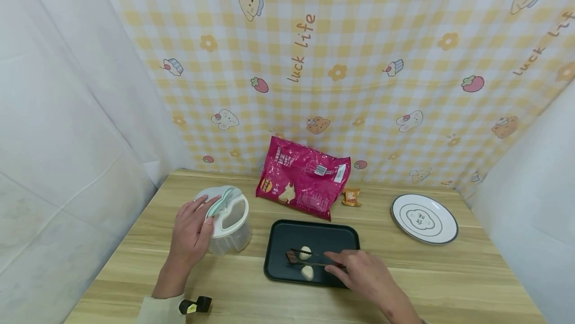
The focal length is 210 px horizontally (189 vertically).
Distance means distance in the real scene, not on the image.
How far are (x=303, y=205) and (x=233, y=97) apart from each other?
1.240 ft

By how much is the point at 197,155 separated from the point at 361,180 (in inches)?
22.30

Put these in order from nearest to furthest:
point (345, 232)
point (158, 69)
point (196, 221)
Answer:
point (196, 221), point (158, 69), point (345, 232)

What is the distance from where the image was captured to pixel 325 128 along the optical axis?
0.597m

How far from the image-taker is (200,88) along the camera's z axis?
1.668 ft

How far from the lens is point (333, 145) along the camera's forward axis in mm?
659

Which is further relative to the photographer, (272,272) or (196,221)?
(272,272)

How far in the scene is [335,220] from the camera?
0.614m

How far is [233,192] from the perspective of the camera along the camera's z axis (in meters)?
0.480

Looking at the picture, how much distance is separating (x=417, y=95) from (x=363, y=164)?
0.862 feet

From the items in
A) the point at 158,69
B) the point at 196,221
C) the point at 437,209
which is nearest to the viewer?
the point at 196,221

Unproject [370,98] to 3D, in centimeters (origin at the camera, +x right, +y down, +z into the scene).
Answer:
(20.0, -17.6, 52.6)

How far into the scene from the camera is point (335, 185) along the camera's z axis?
1.941ft

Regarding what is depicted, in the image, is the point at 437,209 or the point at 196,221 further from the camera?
the point at 437,209

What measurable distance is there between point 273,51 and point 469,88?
46.8 cm

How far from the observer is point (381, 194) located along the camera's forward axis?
0.685m

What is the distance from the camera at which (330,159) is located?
63.6cm

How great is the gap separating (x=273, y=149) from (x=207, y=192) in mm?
253

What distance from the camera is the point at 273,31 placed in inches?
15.68

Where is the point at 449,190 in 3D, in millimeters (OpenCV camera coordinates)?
(556, 112, 734)

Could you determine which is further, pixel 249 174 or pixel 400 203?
pixel 249 174

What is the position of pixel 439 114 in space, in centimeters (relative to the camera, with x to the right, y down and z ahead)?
(38.6, -13.7, 54.2)

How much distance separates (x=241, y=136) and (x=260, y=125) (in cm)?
7.1
